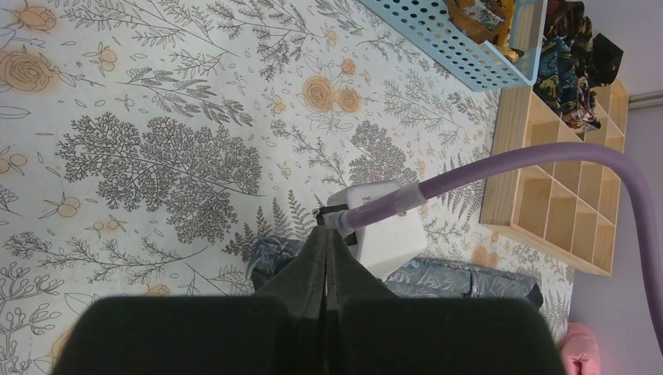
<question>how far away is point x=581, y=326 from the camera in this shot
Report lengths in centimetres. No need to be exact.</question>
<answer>~74cm</answer>
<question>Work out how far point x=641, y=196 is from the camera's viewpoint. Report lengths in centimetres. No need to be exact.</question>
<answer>~14cm</answer>
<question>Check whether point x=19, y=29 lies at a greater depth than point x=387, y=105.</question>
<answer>nope</answer>
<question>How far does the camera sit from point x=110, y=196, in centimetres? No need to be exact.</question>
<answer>~26cm</answer>
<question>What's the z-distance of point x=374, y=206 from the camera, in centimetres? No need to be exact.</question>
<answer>~15cm</answer>
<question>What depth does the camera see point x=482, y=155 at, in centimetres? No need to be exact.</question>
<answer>~54cm</answer>
